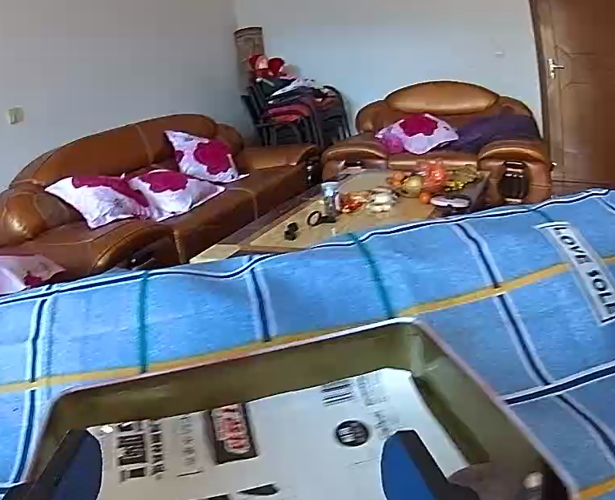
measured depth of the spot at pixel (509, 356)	281 millimeters
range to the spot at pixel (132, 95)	3124 millimeters
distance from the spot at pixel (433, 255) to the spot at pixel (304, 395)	134 millimeters
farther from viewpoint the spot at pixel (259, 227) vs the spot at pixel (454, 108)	The spot at pixel (454, 108)
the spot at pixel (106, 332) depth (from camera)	299 millimeters
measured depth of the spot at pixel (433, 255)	330 millimeters
